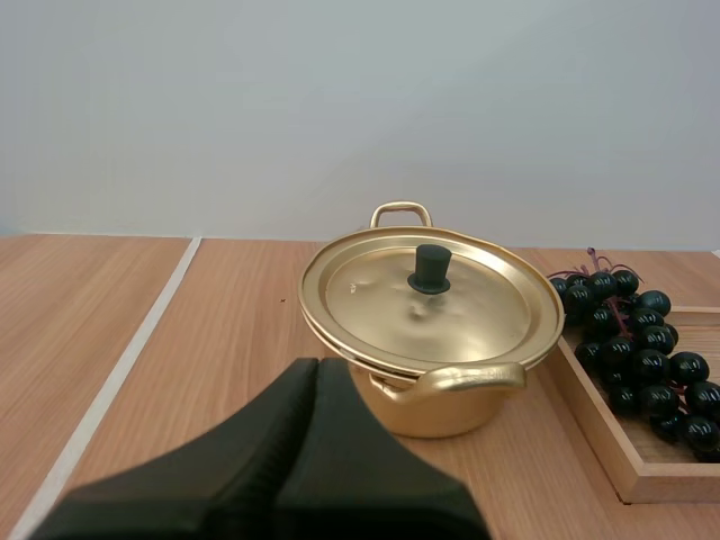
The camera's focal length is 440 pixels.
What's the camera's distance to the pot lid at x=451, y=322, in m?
0.256 metres
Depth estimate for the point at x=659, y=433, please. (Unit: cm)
26.5 centimetres
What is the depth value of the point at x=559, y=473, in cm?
25.5 centimetres
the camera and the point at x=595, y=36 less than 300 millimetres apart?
no
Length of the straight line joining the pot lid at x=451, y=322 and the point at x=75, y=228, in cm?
42.9 centimetres
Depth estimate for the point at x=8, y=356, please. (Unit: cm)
31.1 centimetres
